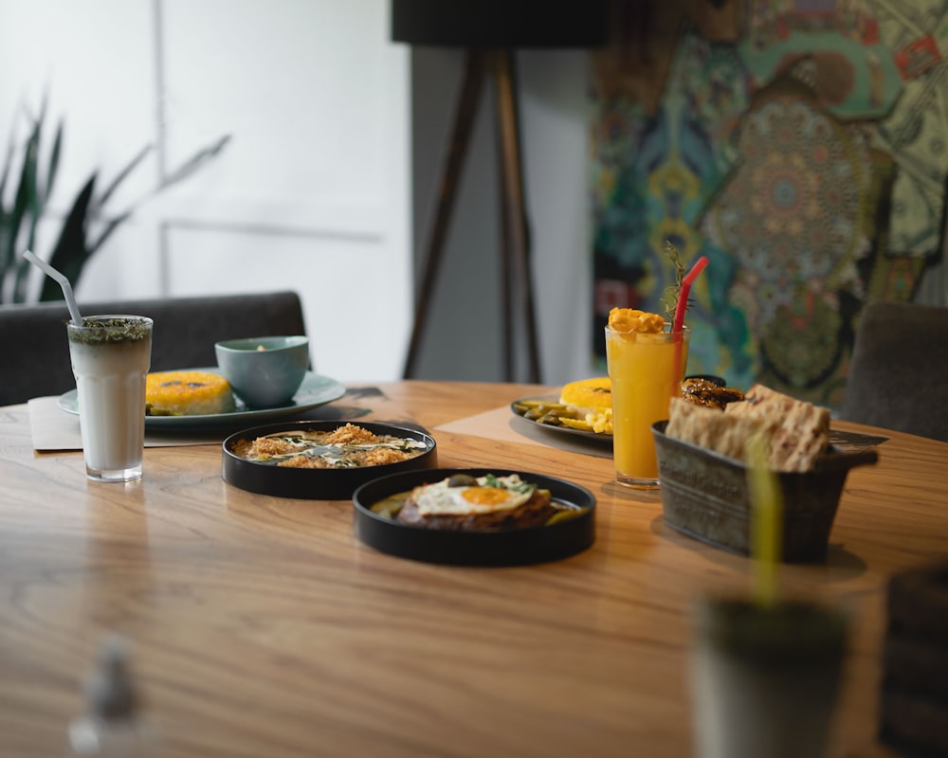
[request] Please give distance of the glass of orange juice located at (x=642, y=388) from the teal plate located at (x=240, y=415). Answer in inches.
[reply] 18.3
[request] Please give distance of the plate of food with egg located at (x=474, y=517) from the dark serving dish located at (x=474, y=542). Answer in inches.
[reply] 1.1
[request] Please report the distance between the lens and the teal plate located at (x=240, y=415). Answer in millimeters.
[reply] 1826
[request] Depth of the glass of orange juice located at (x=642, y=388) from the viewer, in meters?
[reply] 1.598
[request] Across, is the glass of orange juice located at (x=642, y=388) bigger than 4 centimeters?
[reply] yes
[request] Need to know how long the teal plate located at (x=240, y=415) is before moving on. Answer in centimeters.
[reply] 30.3
